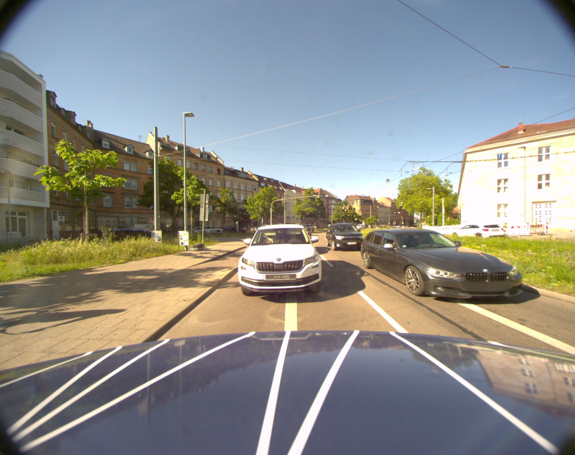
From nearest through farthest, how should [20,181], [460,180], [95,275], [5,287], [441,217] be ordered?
1. [5,287]
2. [95,275]
3. [20,181]
4. [441,217]
5. [460,180]

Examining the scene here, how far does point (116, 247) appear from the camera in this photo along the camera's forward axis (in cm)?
965

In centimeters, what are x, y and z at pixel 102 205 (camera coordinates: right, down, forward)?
(-3346, -439, 3624)

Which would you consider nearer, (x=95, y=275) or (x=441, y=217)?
(x=95, y=275)

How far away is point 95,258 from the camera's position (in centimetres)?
841

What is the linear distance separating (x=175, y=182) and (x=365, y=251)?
3046 cm

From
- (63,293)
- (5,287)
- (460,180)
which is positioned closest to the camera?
(63,293)

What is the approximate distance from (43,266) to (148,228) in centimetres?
3555

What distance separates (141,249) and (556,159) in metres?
44.9

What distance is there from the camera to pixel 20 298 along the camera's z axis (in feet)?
14.9

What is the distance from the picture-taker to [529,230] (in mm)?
18442

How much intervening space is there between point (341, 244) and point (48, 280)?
1159cm

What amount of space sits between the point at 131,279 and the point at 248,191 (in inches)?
2315

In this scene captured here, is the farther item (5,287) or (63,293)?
(5,287)

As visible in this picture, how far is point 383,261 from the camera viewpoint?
5.61 meters

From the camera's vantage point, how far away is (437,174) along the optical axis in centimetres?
5413

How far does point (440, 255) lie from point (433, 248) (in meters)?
0.81

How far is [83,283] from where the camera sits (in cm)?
576

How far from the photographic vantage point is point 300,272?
13.0 ft

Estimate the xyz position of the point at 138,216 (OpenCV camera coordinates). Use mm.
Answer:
(-30127, -2616, 40555)

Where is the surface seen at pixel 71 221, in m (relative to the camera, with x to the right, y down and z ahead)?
(-30.53, -1.20, 28.37)

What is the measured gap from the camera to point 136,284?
5743mm
